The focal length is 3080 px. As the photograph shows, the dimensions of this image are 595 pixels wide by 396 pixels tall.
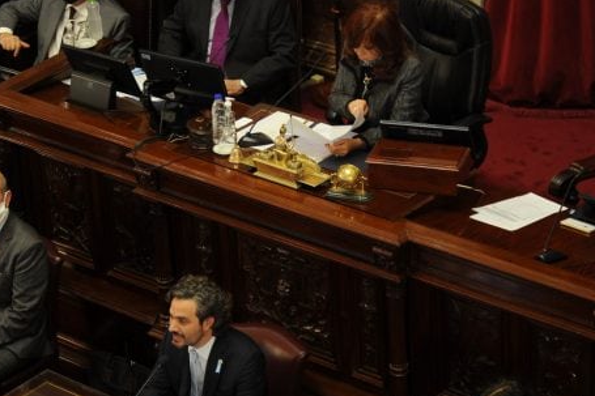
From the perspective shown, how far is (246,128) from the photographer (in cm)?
1233

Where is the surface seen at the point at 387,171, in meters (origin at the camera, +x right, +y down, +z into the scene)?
(0.33, -0.09, 11.16)

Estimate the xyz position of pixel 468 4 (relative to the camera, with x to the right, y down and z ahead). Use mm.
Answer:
(707, -799, 12728)

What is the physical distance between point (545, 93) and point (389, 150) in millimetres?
5397

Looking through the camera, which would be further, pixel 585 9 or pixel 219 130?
pixel 585 9

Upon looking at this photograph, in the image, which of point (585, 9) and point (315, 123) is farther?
point (585, 9)

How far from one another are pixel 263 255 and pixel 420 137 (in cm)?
85

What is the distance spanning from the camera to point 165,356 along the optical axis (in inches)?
427

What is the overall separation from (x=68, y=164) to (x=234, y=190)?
5.68ft

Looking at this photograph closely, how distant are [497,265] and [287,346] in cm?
86

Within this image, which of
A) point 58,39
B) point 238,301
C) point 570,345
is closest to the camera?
point 570,345

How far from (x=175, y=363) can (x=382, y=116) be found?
1.88 m

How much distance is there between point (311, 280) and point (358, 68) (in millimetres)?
1213

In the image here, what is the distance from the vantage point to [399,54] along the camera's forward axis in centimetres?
1207

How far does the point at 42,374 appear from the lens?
1144 centimetres

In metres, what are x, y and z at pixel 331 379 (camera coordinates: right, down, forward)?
(0.13, 0.69, 11.75)

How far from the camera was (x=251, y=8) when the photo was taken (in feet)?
45.5

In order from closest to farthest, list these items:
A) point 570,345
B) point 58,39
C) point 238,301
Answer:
point 570,345 → point 238,301 → point 58,39

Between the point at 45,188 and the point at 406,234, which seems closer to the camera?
the point at 406,234

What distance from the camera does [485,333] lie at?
35.3 ft

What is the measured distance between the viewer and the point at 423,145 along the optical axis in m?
11.3

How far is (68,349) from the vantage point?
1381 cm

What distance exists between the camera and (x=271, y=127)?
40.3 ft
